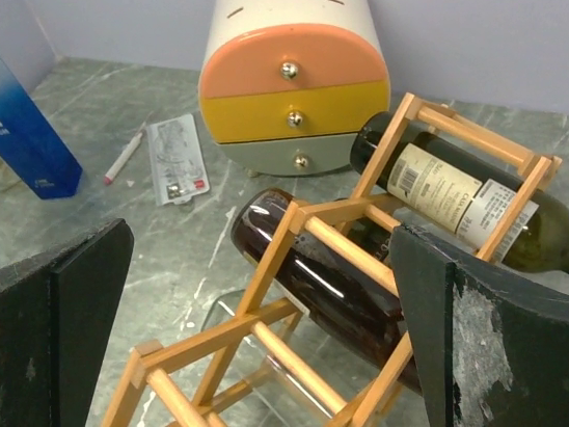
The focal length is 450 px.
Input: Starting above the dark bottle seen at [317, 276], does the gripper need to move left in the image to reach the labelled wine bottle seen at [452, 188]?
Options: no | yes
Output: no
Input: If a tool must reach the dark bottle seen at [317, 276] from the side facing the labelled wine bottle seen at [452, 188], is that right or left, from the camera's view?
Options: left | right
Output: right
Input: Using top-left origin pixel coordinates, which of the labelled wine bottle seen at [452, 188] or the dark bottle seen at [317, 276] has the maximum vertical coordinate?
Options: the labelled wine bottle | the dark bottle
Output: the dark bottle
